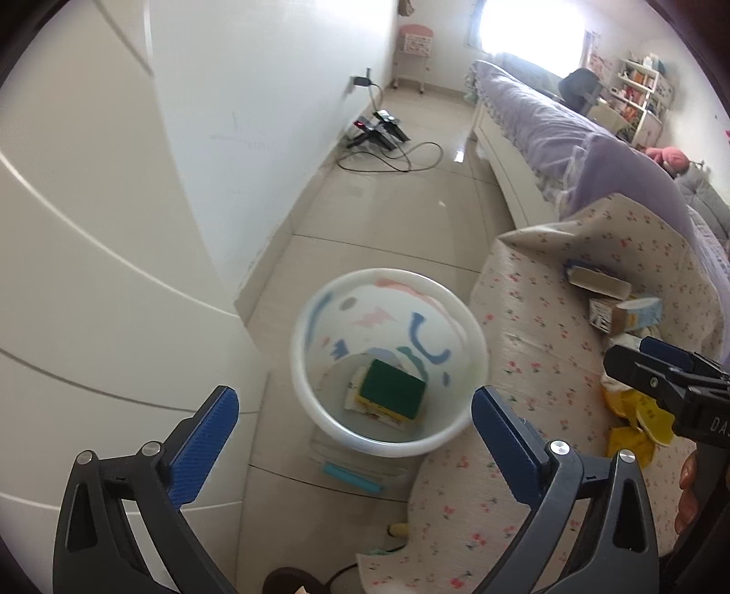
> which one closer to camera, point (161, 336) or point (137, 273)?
point (137, 273)
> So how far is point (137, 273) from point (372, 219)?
approx. 761 mm
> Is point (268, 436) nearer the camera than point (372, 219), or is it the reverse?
point (268, 436)
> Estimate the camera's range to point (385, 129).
approx. 1187 mm
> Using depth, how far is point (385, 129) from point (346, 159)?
approx. 336 mm
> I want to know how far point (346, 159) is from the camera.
approx. 1071 mm
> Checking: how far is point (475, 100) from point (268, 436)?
approx. 1859 mm
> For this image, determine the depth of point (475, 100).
approx. 1212 mm
